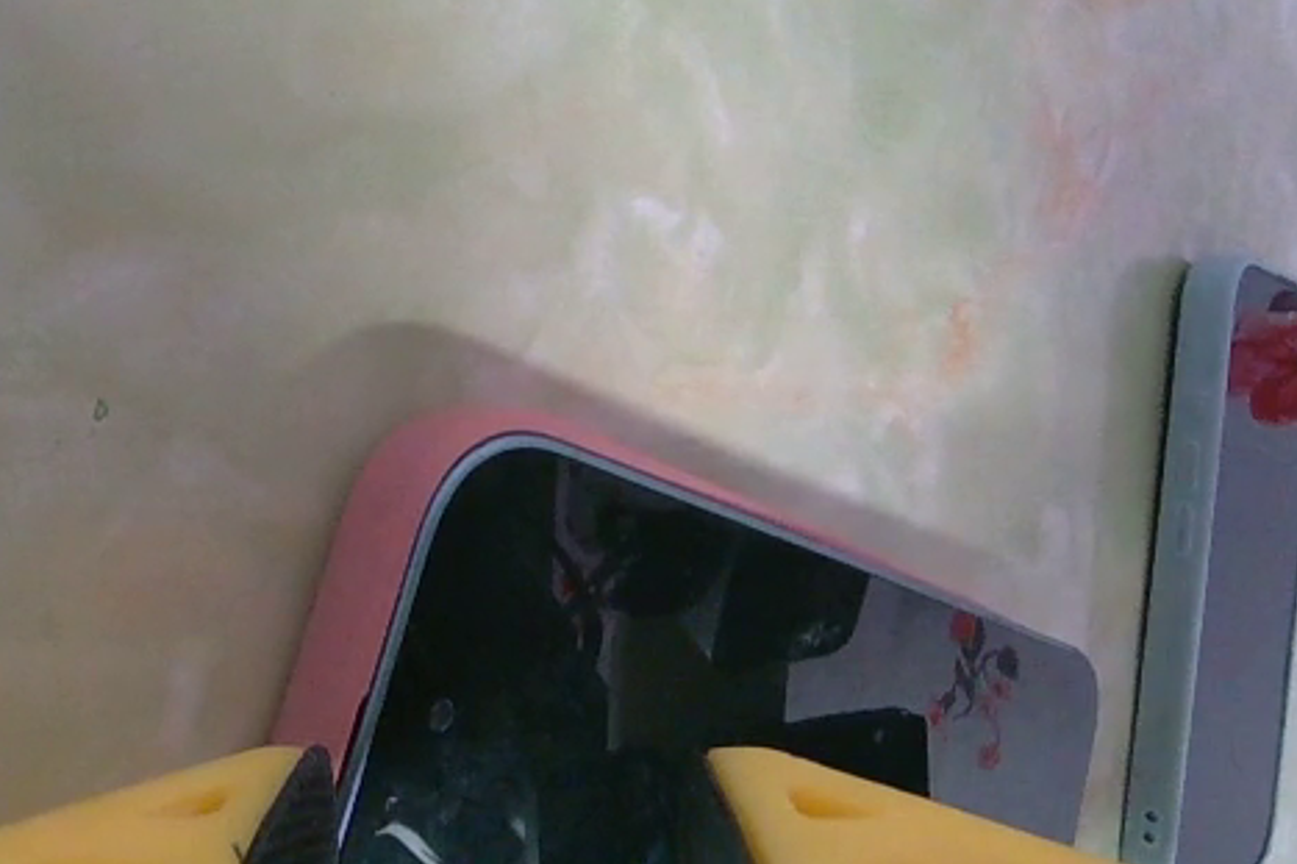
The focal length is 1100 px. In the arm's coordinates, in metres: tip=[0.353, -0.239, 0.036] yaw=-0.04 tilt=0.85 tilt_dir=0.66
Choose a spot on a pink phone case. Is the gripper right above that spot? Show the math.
Pink phone case: pixel (337, 615)
Going straight down, the gripper lands at: (431, 702)
Offset right in the image: about -0.007 m
Offset up in the image: about 0.008 m
Image right, in the arm's axes = (cos(yaw), sin(yaw)) = (cos(-0.04), sin(-0.04)) = (0.999, -0.040)
Image up, in the arm's axes = (-sin(yaw), cos(yaw)) = (0.040, 0.999)
Move = offset right * image right + offset up * image up = -0.007 * (0.999, -0.040) + 0.008 * (0.040, 0.999) = (-0.007, 0.008) m
New position = tip + move = (0.353, -0.239) + (-0.007, 0.008) = (0.346, -0.231) m
Length of the move = sqrt((-0.007)^2 + 0.008^2) = 0.011 m
Lined up (within 0.02 m)? 0.011 < 0.02, so yes
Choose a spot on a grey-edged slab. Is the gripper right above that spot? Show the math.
Grey-edged slab: pixel (1234, 562)
Going straight down, the gripper lands at: (431, 702)
Offset right in the image: about 0.227 m
Offset up in the image: about -0.009 m, after correcting for the viewing angle (in raw pixels, the point is above the landing spot)
Image right, in the arm's axes = (cos(yaw), sin(yaw)) = (cos(-0.04), sin(-0.04)) = (0.999, -0.040)
Image up, in the arm's axes = (-sin(yaw), cos(yaw)) = (0.040, 0.999)
Move = offset right * image right + offset up * image up = 0.227 * (0.999, -0.040) + (-0.009) * (0.040, 0.999) = (0.226, -0.018) m
New position = tip + move = (0.353, -0.239) + (0.226, -0.018) = (0.579, -0.257) m
Length of the move = sqrt(0.226^2 + (-0.018)^2) = 0.227 m
Lined up (within 0.02 m)? 0.227 >= 0.02, so no
